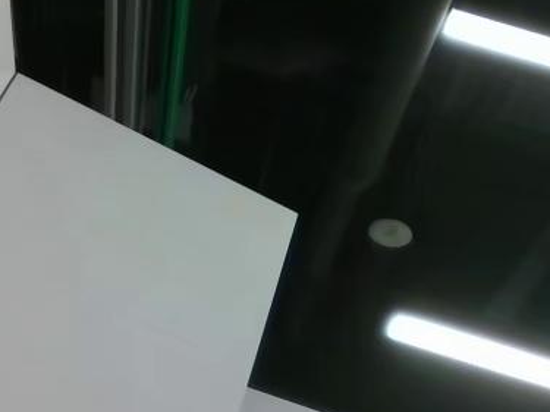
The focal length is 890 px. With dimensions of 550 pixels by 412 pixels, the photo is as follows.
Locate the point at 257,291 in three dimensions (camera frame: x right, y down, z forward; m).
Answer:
(-0.021, 0.101, 1.054)

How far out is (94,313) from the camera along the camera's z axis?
94.1 centimetres

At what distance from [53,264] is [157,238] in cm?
12.9

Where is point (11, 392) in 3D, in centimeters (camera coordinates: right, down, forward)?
(-24.9, 17.6, 85.6)

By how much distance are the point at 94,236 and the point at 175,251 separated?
9.4 cm

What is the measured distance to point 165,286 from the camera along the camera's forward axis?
0.999m

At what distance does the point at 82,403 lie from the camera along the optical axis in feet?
2.898

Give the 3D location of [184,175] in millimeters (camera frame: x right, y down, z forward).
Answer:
(-112, -38, 1101)

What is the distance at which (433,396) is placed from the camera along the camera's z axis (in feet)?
15.218

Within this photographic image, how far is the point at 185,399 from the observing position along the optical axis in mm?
936

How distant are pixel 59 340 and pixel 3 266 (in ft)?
0.316

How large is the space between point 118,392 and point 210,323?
0.139 metres

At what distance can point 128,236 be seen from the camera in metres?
1.013

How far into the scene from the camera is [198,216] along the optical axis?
1.075m

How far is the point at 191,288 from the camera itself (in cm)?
101.4

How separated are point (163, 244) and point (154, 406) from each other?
0.645 ft

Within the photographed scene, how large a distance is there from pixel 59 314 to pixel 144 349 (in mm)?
95

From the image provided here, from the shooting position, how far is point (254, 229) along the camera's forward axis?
1.103 metres
